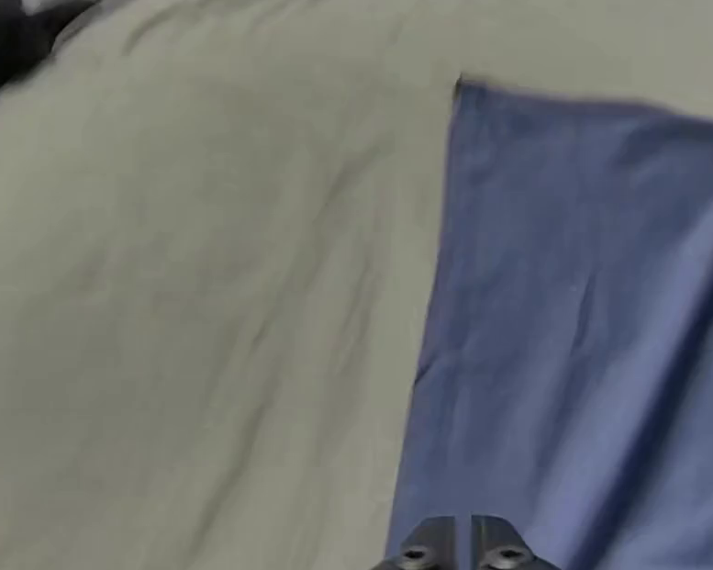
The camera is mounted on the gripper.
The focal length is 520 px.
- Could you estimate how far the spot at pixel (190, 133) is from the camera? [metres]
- ~0.439 metres
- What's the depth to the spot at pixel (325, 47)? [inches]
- ~21.2 inches
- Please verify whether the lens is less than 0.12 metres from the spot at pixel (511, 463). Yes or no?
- no
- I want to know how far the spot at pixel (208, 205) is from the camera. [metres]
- ~0.361 metres
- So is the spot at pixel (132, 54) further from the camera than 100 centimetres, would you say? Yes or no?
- no
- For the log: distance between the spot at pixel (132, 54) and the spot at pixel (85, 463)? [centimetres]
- ~57.8 centimetres
